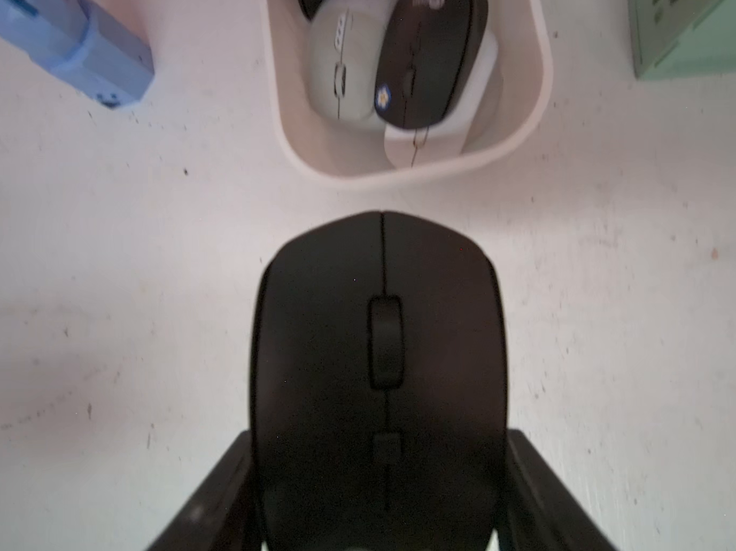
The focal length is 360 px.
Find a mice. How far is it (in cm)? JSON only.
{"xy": [381, 369], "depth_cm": 7.2}
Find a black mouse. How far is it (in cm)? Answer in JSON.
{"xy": [442, 10], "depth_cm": 21.7}
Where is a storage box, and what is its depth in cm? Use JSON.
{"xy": [723, 10], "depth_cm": 19.2}
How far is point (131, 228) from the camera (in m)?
0.29
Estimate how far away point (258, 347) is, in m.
0.07
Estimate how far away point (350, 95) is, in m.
0.26
